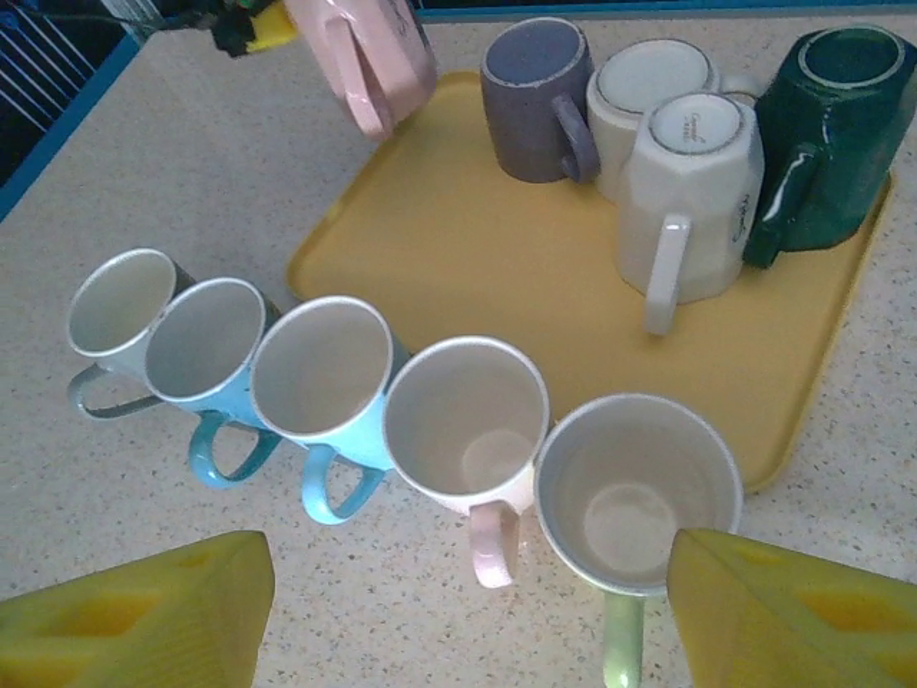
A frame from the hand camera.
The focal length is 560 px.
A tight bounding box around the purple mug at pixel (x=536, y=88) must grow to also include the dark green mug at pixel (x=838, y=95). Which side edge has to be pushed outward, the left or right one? right
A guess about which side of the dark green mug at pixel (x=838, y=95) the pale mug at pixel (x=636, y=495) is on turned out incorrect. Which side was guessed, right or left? right
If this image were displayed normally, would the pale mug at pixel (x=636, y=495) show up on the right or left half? right
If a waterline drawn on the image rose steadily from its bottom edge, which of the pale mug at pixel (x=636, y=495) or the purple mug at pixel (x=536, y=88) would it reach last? the purple mug
